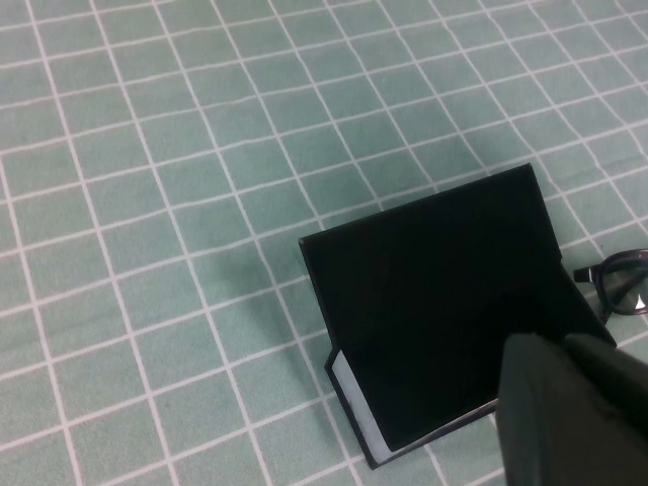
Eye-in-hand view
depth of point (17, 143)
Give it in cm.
Maybe 44.6 cm.
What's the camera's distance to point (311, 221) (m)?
It's about 0.442 m away.
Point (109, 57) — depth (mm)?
495 mm.
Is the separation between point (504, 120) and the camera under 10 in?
no
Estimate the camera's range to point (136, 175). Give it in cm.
Its depth is about 44.4 cm.
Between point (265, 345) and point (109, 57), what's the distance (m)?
Around 0.275 m.
